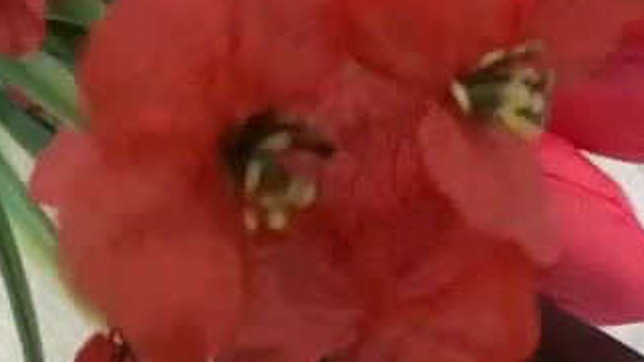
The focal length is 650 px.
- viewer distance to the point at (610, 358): 0.074 metres.
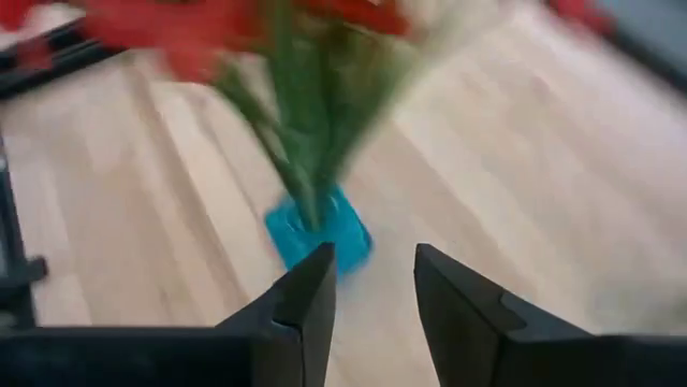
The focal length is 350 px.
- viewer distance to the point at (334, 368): 0.300 metres.
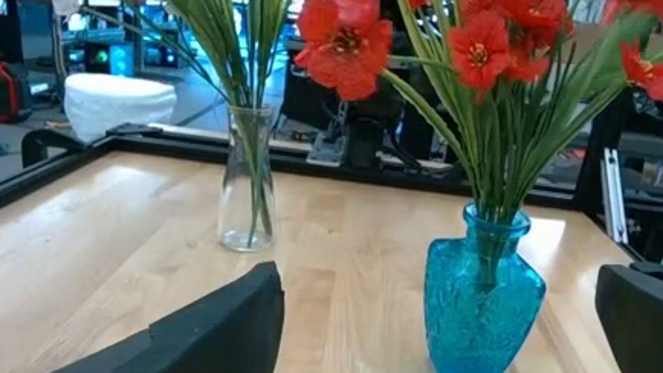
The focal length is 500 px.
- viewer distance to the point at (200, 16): 0.446 metres.
